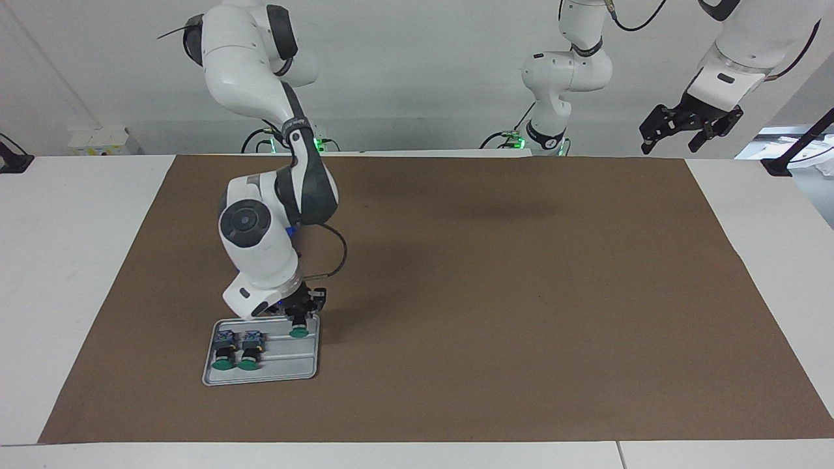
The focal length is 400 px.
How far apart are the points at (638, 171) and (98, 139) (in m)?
2.243
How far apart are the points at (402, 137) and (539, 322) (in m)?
1.305
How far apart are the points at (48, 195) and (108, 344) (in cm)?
55.6
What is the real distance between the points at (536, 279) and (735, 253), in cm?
54.8
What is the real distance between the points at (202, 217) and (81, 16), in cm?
103.2
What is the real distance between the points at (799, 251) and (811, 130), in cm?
37.6
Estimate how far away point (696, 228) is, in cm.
110.0
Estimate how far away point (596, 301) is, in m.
0.961
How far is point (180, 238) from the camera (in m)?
1.050
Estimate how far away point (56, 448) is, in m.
0.764
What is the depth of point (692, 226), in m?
1.103
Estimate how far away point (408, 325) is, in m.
0.922
